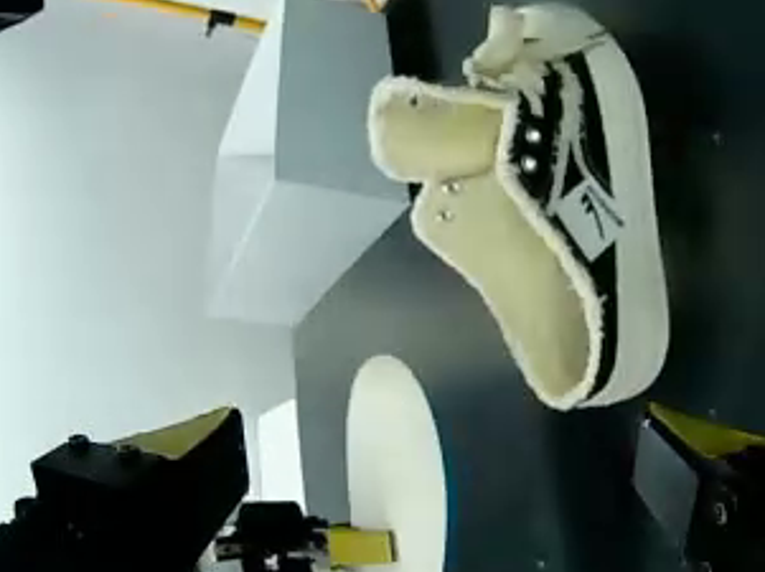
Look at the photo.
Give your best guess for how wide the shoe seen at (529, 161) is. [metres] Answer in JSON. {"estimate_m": 0.130}
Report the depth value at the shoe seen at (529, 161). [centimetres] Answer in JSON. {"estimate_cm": 25.4}
